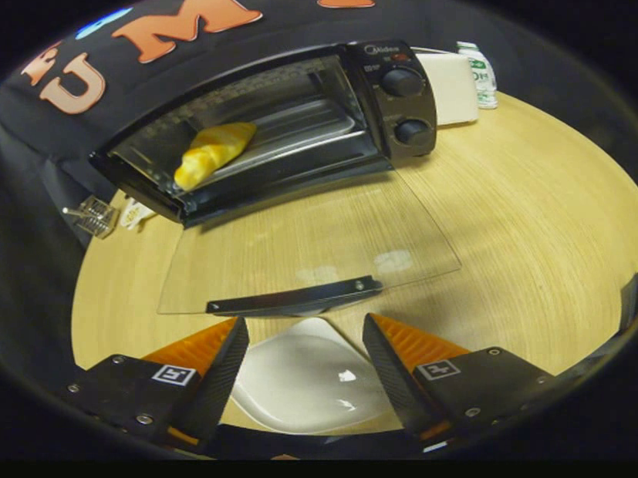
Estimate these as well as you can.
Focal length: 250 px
I'd like to know which is nearer the camera: point (391, 96) or point (442, 115).
Point (391, 96).

Any idea how far point (289, 343) is from point (244, 247), in cm?
14.2 cm.

What's the length of the vector from point (357, 385) to point (378, 301), in cm?
8.4 cm.

Judging from the image, how far is point (162, 263) from point (442, 115), in cm?
47.0 cm.

State how much farther from the camera point (244, 247) is than point (289, 343). [cm]
8.6 cm.

Where along the depth axis is point (378, 301), counting from the camera, in cm?
20.5 cm.

Is it point (357, 385) or point (162, 263) that's farther from the camera?
Point (162, 263).

